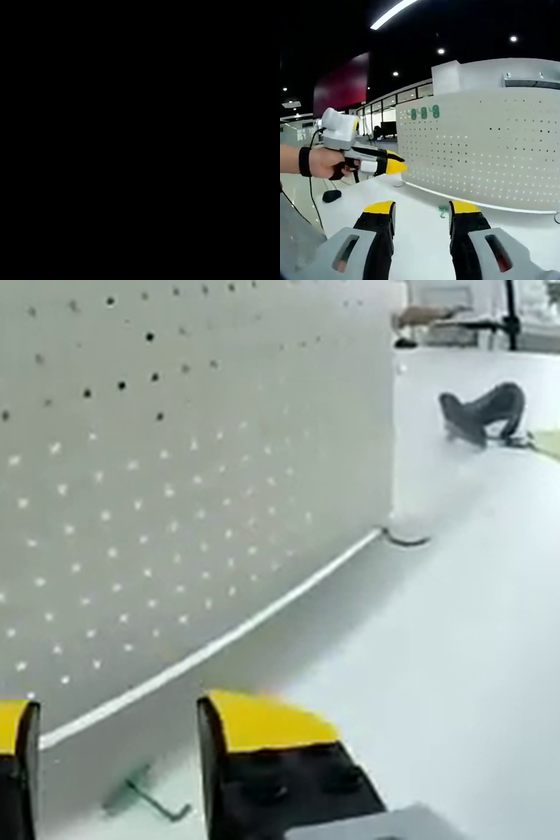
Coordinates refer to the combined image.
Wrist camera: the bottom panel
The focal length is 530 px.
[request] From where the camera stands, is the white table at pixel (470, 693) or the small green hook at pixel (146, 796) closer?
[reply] The small green hook is nearer the lens.
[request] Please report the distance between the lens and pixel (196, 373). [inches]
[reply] Estimated at 13.1 inches.
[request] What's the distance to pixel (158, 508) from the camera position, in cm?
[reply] Its depth is about 34.3 centimetres.
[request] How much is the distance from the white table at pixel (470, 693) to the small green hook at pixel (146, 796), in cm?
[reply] approx 23.8 centimetres
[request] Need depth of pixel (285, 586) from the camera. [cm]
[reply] 49.3 centimetres from the camera.
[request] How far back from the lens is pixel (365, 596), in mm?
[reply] Looks like 504 millimetres.
